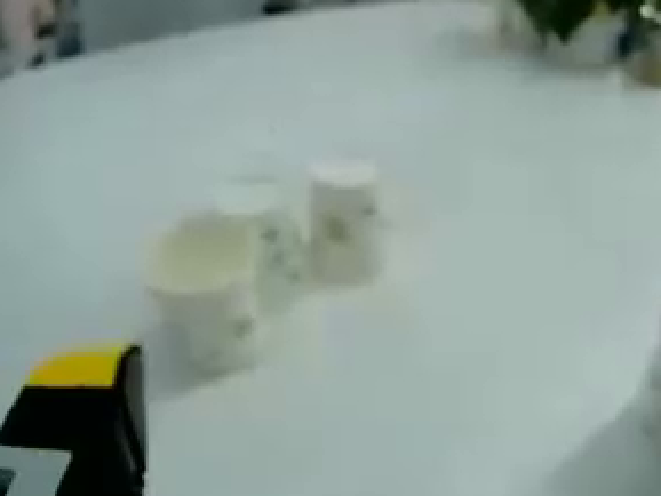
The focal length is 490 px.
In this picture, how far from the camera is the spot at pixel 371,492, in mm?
240 mm.

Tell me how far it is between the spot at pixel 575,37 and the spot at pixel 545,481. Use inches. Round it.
29 in.

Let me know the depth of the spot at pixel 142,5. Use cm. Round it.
95 cm.

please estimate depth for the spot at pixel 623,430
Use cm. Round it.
24 cm.

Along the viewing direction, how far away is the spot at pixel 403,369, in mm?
304 mm.

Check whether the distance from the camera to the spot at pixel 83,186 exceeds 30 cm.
Yes.

